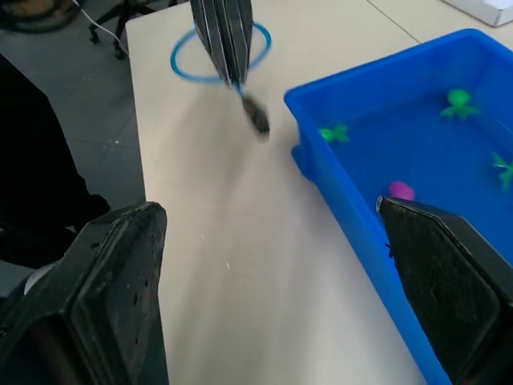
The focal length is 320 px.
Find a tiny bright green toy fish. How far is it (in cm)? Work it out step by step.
Position in the image: (458, 98)
Edges: (449, 101), (477, 113)
Size in the image = sqrt((477 - 449)^2 + (113 - 101)^2) = 30 px
True size: about 2.8 cm
Depth = focal length * true size / size in the image = 320 * 2.8 / 30 = 29.9 cm
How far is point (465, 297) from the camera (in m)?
0.061
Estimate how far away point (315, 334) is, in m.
0.237
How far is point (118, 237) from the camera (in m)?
0.066
